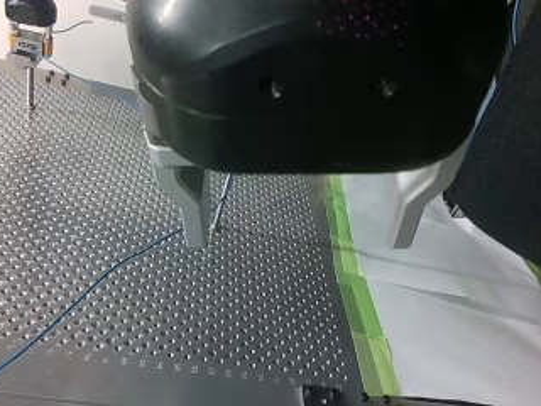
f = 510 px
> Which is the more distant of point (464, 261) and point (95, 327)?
point (464, 261)
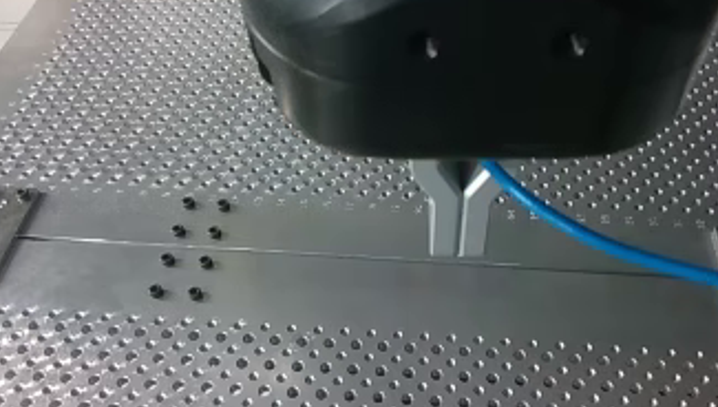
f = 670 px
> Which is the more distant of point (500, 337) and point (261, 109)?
point (261, 109)
